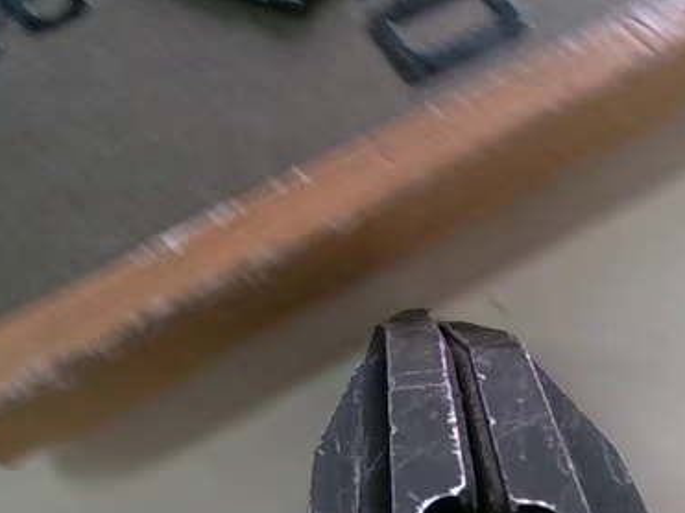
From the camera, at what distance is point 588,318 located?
0.343 feet

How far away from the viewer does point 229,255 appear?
9.3 centimetres

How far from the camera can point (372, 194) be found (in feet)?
0.310

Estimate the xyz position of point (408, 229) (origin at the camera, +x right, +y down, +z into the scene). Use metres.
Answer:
(0.010, -0.004, 0.104)

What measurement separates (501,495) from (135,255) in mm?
55

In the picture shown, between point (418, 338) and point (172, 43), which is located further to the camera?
point (172, 43)

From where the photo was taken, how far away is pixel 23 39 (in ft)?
0.370

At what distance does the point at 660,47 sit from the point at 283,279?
0.196 feet

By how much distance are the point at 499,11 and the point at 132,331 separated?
6.7 centimetres

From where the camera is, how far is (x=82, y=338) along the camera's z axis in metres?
0.090

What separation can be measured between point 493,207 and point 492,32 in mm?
25

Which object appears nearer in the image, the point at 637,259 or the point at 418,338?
the point at 418,338

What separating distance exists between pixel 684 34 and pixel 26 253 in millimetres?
92

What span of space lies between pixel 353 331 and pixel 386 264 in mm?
11

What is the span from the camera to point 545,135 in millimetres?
101

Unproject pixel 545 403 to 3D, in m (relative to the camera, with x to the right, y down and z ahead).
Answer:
(0.021, 0.015, 0.074)

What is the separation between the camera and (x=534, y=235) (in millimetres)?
112

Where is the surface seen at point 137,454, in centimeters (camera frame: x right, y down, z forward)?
(-2.9, 2.8, 10.4)

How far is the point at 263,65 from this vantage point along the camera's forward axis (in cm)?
10.6

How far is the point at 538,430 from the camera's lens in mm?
70
